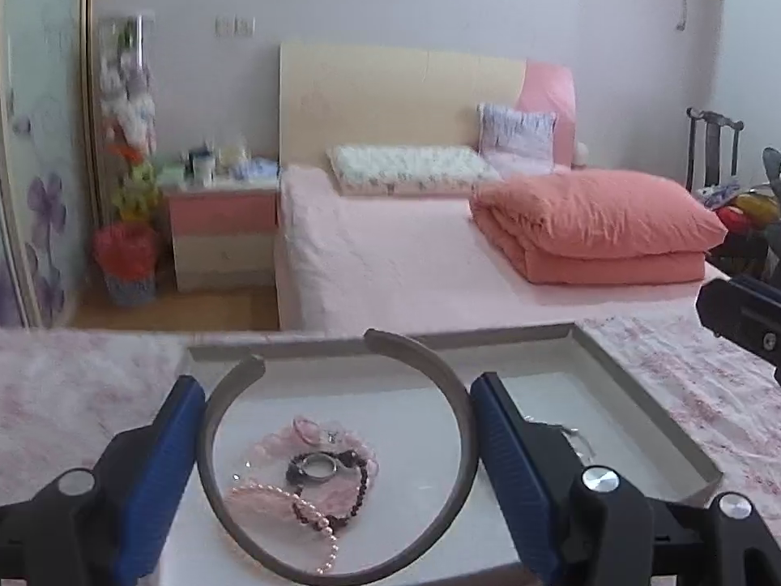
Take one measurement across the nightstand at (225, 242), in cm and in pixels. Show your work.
True span ≈ 45.4 cm
Opposite edges: (221, 180), (228, 287)
Span in the image = √((228 - 221)² + (287 - 180)²) = 107 px
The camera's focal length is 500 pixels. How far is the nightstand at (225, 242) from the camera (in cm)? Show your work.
Distance = focal length × true span / span in the image = 500 × 45.4 / 107 = 212.1 cm
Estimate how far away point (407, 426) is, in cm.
32.9
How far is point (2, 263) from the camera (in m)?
1.30
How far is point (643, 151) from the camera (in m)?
2.56
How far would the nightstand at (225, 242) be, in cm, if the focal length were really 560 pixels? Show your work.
Distance = focal length × true span / span in the image = 560 × 45.4 / 107 = 237.6 cm
